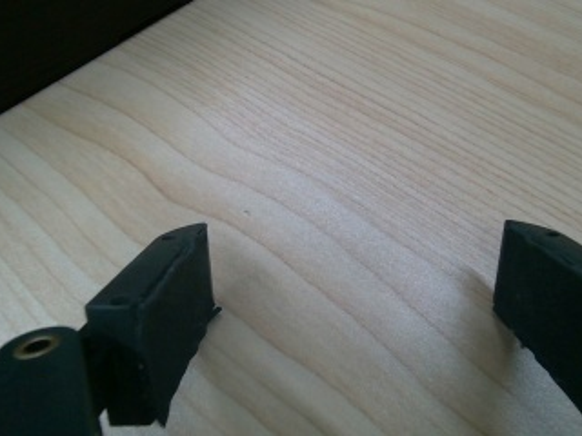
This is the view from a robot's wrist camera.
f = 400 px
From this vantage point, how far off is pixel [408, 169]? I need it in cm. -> ~12.1 centimeters
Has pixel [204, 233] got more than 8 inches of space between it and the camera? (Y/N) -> N
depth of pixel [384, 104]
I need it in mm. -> ~135 millimeters
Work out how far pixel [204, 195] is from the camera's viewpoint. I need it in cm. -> ~12.1 centimeters
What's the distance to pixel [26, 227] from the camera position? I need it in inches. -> ~4.7 inches
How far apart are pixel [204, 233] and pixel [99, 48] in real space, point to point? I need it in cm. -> ~10.7 centimeters
